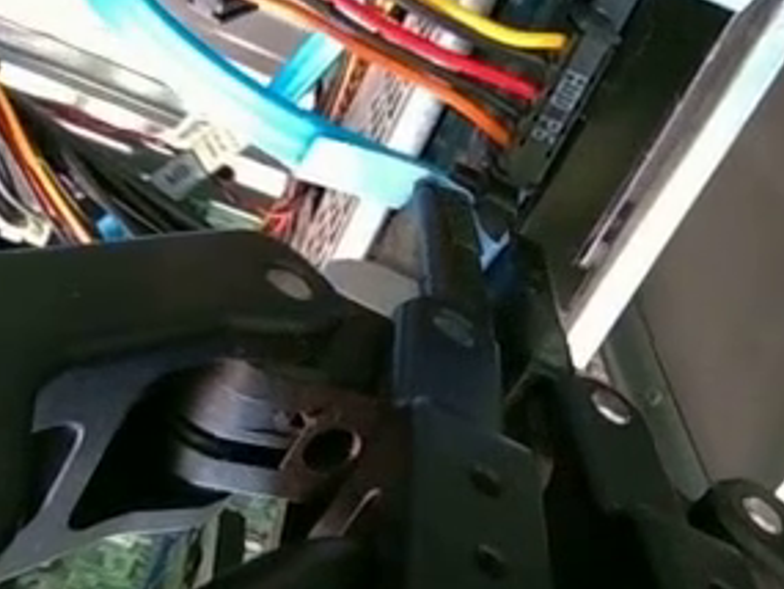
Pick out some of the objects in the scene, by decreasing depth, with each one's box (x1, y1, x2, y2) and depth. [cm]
1. black cable bundle: [11, 94, 206, 237]; 25.4 cm
2. blue flat cable: [270, 36, 344, 105]; 24.1 cm

